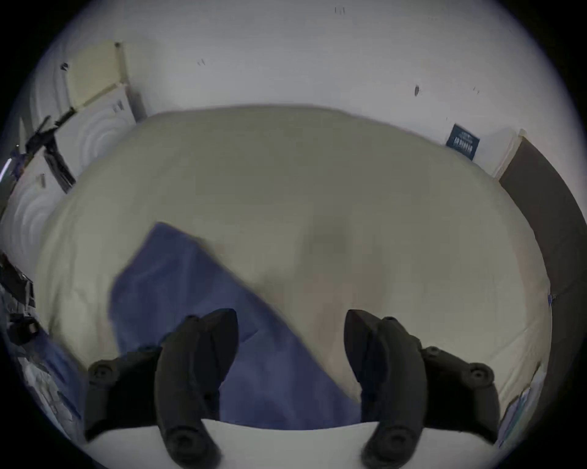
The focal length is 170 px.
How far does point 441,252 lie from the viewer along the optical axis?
179mm

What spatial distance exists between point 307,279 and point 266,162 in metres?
0.20

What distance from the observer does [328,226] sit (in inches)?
7.72

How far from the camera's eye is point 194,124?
414mm

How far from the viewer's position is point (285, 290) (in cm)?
15.4

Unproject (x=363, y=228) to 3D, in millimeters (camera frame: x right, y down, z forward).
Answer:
(83, -7, 196)

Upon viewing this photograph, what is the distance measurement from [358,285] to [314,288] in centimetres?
4.3

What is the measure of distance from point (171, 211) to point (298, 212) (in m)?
0.18

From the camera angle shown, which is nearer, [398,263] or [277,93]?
[398,263]

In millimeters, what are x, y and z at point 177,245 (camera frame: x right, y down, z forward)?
(-137, 13, 176)

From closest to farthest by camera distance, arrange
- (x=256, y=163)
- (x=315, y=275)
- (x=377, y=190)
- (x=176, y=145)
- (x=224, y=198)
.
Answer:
(x=315, y=275)
(x=224, y=198)
(x=377, y=190)
(x=256, y=163)
(x=176, y=145)

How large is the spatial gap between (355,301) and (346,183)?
169 millimetres

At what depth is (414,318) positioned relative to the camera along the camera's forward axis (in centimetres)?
13.6

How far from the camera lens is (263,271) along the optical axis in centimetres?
16.3

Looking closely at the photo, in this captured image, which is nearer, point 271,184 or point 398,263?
point 398,263

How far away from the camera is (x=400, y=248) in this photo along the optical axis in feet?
0.59

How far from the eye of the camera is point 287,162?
27.0 centimetres

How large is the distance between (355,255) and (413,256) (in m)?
0.08

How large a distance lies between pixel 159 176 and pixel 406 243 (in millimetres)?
415

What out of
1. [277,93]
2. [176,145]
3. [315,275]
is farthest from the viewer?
[277,93]

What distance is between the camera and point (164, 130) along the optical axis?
16.18 inches

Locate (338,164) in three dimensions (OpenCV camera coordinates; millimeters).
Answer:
(76, -120, 273)

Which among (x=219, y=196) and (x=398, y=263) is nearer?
(x=398, y=263)
